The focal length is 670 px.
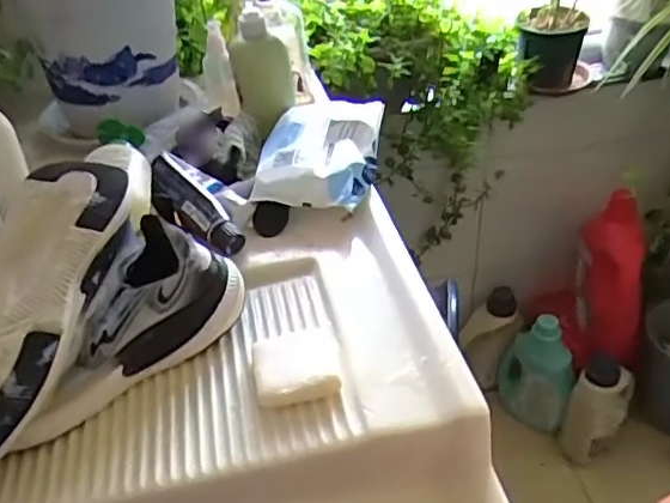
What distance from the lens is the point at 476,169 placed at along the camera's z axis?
141.6 cm

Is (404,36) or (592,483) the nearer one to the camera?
(404,36)

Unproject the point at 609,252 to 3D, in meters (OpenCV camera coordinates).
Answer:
(0.612, 0.001, 1.527)

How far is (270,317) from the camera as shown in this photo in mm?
570

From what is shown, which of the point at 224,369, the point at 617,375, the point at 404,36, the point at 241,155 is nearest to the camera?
the point at 224,369

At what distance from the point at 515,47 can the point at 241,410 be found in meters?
1.116

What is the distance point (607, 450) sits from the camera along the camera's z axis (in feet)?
5.089

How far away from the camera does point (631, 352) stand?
1.590 metres

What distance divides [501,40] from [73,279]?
111.2 centimetres

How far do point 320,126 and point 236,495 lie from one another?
416mm

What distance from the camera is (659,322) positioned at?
1.596 m

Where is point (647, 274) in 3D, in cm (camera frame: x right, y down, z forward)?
(72.7, 5.4, 159.5)

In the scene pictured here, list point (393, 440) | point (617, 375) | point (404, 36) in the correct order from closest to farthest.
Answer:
point (393, 440)
point (404, 36)
point (617, 375)

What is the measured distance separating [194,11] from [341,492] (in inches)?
27.26

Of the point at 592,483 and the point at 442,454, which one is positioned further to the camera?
the point at 592,483

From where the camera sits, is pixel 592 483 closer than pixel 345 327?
No

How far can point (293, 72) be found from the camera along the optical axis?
2.813 feet

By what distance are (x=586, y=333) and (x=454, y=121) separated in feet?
2.102

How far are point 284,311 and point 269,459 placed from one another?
0.472 feet

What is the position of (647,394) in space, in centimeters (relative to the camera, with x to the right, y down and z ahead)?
(72.1, 33.0, 158.3)

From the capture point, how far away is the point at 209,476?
0.454m

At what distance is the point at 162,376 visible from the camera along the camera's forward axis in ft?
1.756

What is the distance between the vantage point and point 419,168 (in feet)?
4.556
